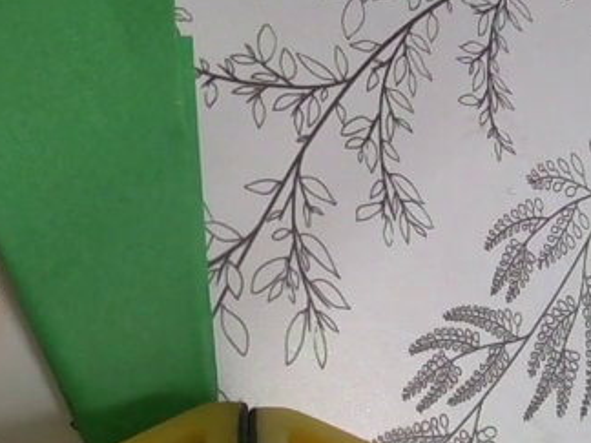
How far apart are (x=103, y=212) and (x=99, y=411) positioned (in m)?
0.025

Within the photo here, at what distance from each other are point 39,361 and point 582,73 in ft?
0.407

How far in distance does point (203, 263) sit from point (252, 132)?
2.3 cm

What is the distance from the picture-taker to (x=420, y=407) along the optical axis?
0.116 metres

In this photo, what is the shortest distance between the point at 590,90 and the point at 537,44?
1.6 centimetres

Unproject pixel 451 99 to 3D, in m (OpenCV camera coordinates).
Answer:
(0.028, -0.023, 0.133)

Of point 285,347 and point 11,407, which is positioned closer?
point 11,407

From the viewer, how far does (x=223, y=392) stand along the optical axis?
100 millimetres

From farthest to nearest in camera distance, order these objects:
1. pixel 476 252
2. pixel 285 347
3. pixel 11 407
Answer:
pixel 476 252 > pixel 285 347 > pixel 11 407

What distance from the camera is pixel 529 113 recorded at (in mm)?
143

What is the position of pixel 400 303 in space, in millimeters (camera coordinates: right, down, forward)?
(17, 13, 118)

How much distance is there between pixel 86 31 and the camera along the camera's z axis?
0.095 meters

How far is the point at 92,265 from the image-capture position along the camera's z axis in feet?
0.298

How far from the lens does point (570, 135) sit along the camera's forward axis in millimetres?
148

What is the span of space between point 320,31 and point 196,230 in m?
0.044

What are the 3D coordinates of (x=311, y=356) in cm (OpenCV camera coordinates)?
(0.2, 2.0, 10.8)

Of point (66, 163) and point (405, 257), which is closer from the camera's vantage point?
point (66, 163)

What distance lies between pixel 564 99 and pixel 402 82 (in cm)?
4.2

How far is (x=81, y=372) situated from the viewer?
88 millimetres

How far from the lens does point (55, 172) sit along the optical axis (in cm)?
9.0

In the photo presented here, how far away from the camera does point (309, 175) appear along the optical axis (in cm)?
11.4

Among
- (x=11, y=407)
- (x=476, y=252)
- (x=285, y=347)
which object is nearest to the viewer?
(x=11, y=407)

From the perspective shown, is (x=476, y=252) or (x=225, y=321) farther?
(x=476, y=252)
